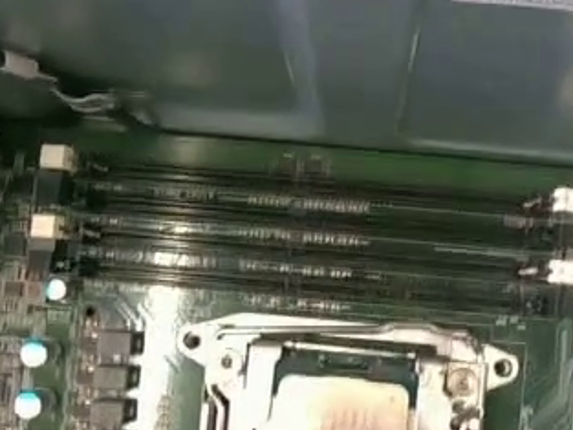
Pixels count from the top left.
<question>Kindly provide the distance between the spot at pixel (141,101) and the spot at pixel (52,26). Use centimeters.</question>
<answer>5.1 centimeters.</answer>
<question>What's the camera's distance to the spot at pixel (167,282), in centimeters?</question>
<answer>22.7 centimeters.</answer>
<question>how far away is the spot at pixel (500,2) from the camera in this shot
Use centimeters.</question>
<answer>12.5 centimeters.</answer>
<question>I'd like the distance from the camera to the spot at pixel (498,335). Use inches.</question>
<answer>8.5 inches.</answer>
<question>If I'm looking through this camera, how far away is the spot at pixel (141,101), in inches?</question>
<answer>8.6 inches.</answer>
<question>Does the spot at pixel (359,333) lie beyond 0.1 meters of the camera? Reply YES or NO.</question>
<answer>YES.</answer>
